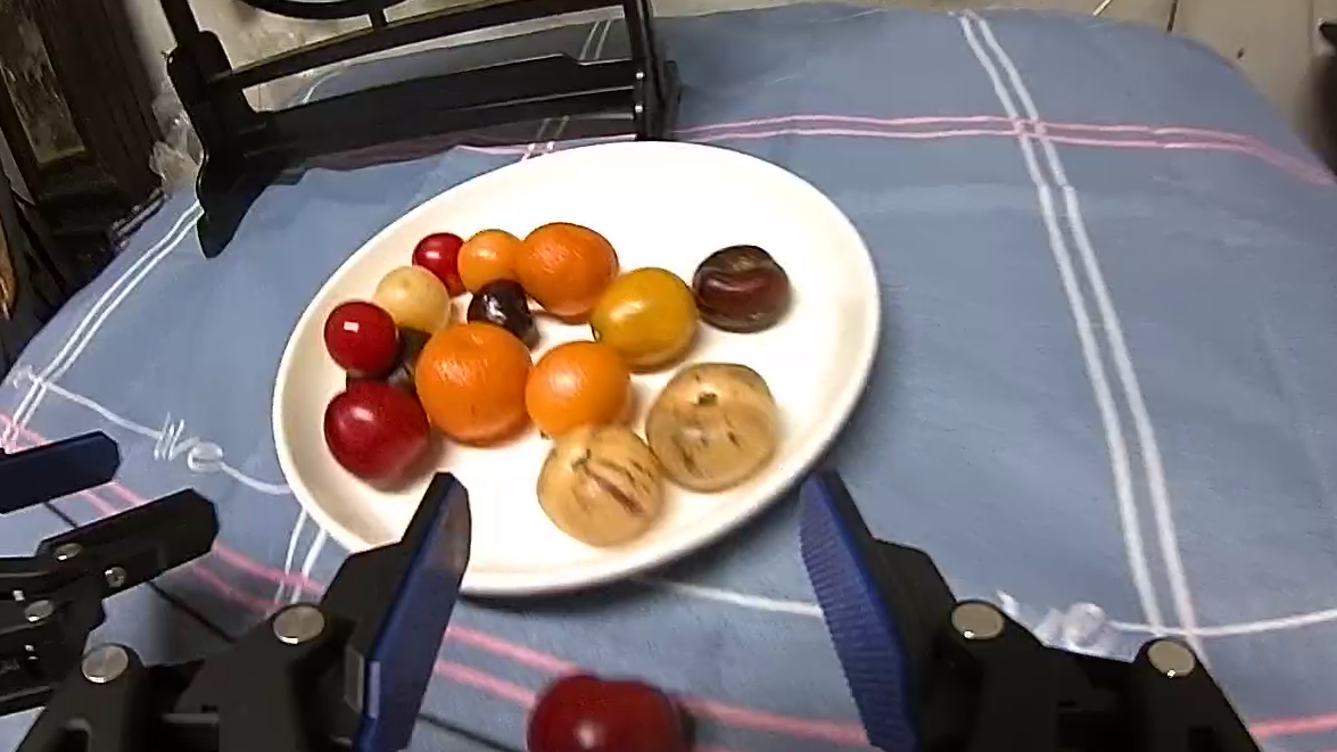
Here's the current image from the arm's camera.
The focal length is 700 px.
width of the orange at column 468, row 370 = 4.3 cm.
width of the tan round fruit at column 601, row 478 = 3.9 cm.
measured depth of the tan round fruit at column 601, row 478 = 20.8 cm.
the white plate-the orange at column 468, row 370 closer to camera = The orange.
